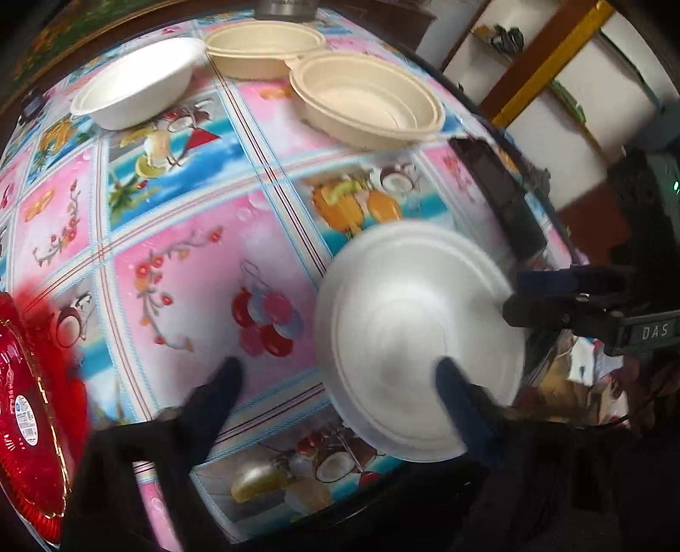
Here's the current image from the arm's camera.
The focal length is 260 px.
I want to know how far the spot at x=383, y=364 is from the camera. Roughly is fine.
I'd estimate 15 centimetres.

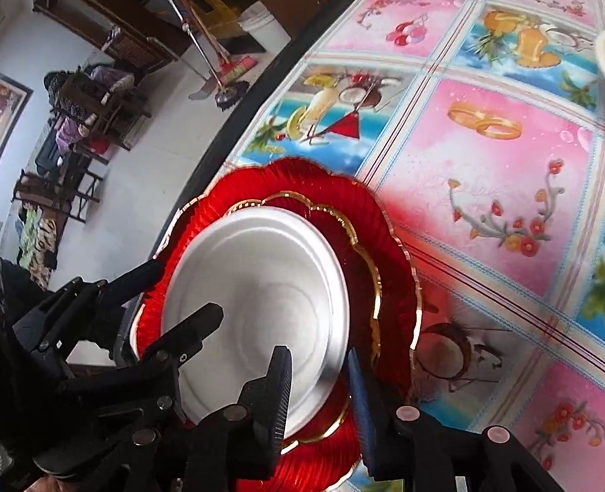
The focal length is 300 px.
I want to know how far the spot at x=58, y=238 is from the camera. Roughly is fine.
I'd estimate 322 centimetres.

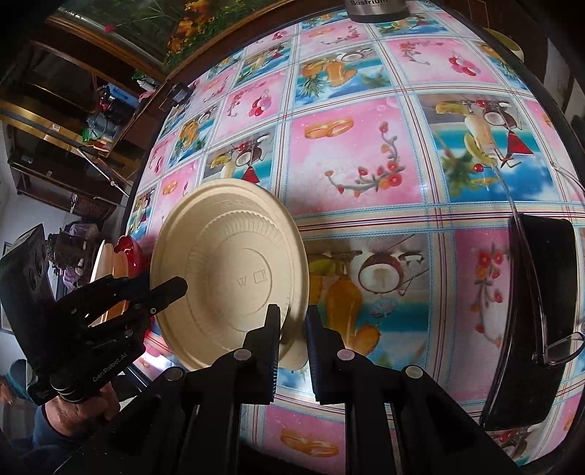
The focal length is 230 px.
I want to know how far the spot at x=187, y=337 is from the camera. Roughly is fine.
I'd estimate 17 centimetres.

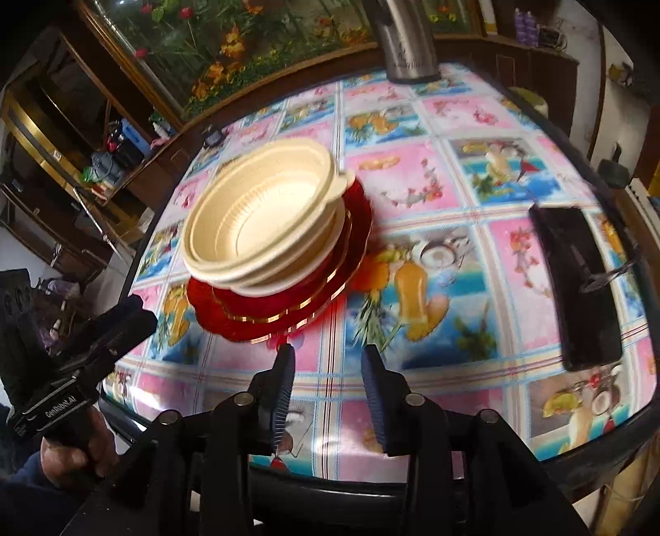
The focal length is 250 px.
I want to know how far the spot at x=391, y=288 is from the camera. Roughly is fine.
I'd estimate 21 centimetres.

